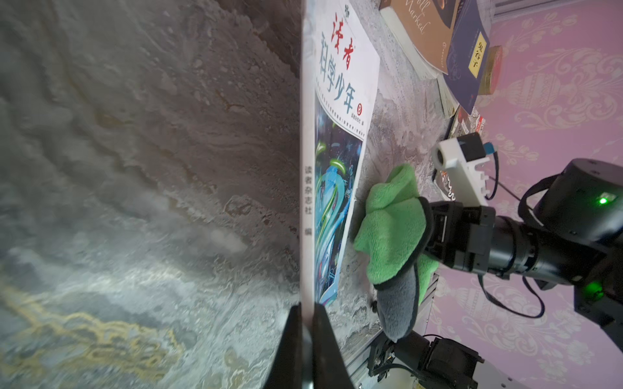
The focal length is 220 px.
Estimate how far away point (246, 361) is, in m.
0.201
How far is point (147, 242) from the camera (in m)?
0.129
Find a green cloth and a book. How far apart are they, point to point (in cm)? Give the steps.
Green cloth: pixel (390, 232), depth ≈ 24.5 cm
Book: pixel (420, 20), depth ≈ 26.6 cm
Difference in the image plane ≈ 24.3 cm
Depth difference = 26.6 - 24.5 = 2.1 cm
Distance = √(difference in the image plane² + depth difference²) = √(24.3² + 2.1²) = 24.4 cm
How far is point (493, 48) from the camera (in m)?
0.486
